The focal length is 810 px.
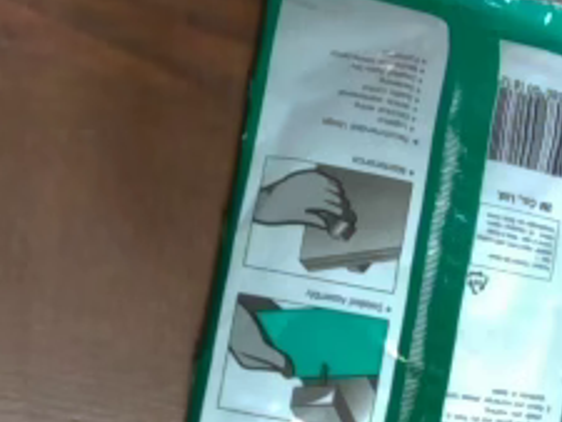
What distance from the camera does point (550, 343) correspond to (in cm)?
28.3

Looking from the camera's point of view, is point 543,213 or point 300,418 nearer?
point 300,418

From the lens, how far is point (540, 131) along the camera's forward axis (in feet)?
0.948

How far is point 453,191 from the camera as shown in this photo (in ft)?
0.918

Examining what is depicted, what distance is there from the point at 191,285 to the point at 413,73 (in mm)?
107

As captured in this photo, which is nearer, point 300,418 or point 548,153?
point 300,418

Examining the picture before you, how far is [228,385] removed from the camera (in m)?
0.266

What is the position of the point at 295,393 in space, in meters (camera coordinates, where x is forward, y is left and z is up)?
(0.265, -0.005, -0.060)

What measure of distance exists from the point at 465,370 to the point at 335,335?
0.157ft

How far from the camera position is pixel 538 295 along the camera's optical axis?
28.3cm

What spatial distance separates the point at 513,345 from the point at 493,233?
0.040 m

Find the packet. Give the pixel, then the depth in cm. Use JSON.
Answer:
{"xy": [398, 360], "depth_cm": 26.9}

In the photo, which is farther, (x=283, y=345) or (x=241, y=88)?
(x=241, y=88)

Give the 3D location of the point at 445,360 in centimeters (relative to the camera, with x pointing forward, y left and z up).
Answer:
(27.2, -5.7, -5.1)

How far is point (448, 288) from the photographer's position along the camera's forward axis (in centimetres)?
27.5

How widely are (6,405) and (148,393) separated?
45mm

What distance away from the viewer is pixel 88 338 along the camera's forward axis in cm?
27.6

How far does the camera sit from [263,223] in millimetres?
274
